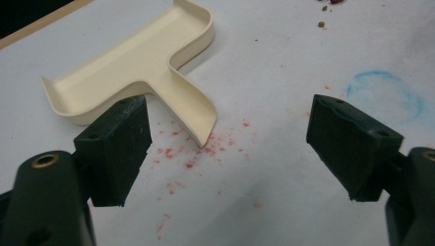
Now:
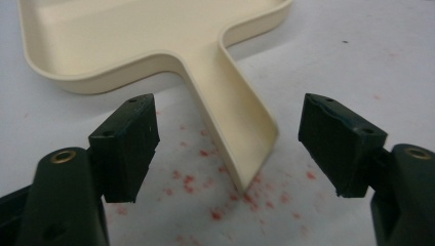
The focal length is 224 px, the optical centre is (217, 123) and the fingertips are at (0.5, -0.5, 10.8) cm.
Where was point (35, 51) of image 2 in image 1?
[57, 105]
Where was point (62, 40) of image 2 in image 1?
[71, 96]
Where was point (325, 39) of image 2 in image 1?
[243, 42]
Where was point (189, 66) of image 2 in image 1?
[155, 86]
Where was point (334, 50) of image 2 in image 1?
[250, 47]
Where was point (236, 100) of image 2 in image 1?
[190, 98]
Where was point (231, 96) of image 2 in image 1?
[186, 96]
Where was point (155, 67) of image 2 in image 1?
[133, 92]
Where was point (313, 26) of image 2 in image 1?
[233, 37]
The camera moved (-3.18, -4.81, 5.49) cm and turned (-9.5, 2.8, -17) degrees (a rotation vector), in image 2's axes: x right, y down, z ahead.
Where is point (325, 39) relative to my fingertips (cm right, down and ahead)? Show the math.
In image 1: (243, 42)
Lens distortion: small
With the camera's turn undone = (243, 42) rotated by (9.5, -2.8, 17) degrees = (263, 9)
Shift in x = 263 - 325 = -62 px
Pixels from centre = 263 - 217 = 46 px
Depth = (focal length * move right - pixels from centre * move ahead) / shift = (224 * (-3.18) - 46 * 5.49) / (-62) = (-712.32 - 252.54) / (-62) = -964.86 / (-62) = 15.6 cm
Right of the camera = (x - centre x) * depth / focal length = (325 - 217) * 15.6 / 224 = 7.5 cm
Down from the camera = (y - centre y) * depth / focal length = (39 - 123) * 15.6 / 224 = -5.8 cm
Offset = (right, down, depth) - fingertips = (7.5, -5.8, 15.6) - (0.5, -0.5, 10.8) = (7.0, -5.3, 4.8) cm
Would the fingertips close on that exact spot? no
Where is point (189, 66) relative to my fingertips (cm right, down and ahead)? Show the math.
In image 1: (155, 86)
Lens distortion: small
With the camera's turn undone = (155, 86) rotated by (9.5, -2.8, 17) degrees = (160, 26)
Shift in y = 26 - 66 = -40 px
Pixels from centre = 26 - 123 = -97 px
Depth = (focal length * move down - pixels from centre * move ahead) / shift = (224 * (-4.81) - (-97) * 5.49) / (-40) = (-1077.44 - (-532.53)) / (-40) = -544.91 / (-40) = 13.6 cm
Right of the camera = (x - centre x) * depth / focal length = (189 - 217) * 13.6 / 224 = -1.7 cm
Down from the camera = (y - centre y) * depth / focal length = (66 - 123) * 13.6 / 224 = -3.5 cm
Offset = (right, down, depth) - fingertips = (-1.7, -3.5, 13.6) - (0.5, -0.5, 10.8) = (-2.2, -3.0, 2.8) cm
Would the fingertips close on that exact spot? no
